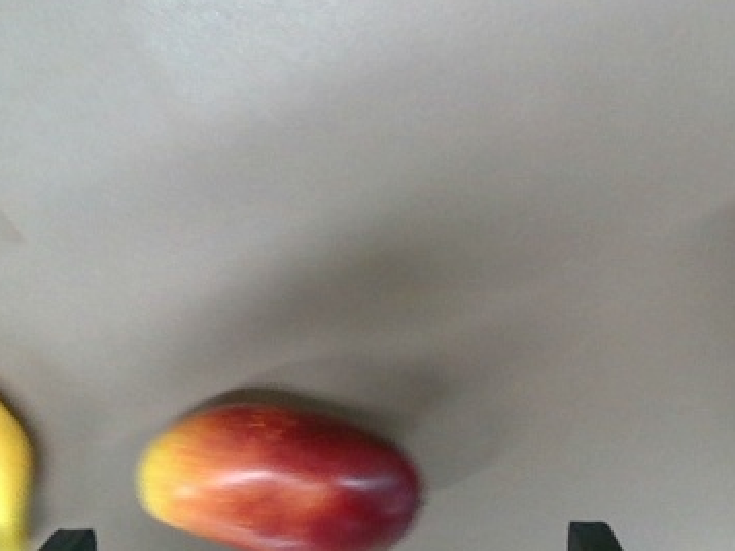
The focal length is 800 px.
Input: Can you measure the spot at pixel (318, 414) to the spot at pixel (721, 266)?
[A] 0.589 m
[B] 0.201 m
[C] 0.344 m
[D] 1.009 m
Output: B
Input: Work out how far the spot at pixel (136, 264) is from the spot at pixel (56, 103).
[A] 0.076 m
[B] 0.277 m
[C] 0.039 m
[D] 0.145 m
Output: A
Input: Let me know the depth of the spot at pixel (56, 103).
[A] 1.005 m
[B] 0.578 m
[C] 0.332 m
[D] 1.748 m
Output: C
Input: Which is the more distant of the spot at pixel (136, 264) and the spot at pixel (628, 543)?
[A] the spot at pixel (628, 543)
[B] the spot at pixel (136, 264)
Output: A
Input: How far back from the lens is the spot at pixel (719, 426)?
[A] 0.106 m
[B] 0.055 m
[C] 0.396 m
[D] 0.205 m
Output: C
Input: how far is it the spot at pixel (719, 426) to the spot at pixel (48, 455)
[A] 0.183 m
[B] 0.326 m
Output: B
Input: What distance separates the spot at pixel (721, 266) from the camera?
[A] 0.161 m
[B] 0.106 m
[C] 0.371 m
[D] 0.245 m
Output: C
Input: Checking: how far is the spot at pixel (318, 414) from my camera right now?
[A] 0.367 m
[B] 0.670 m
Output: A
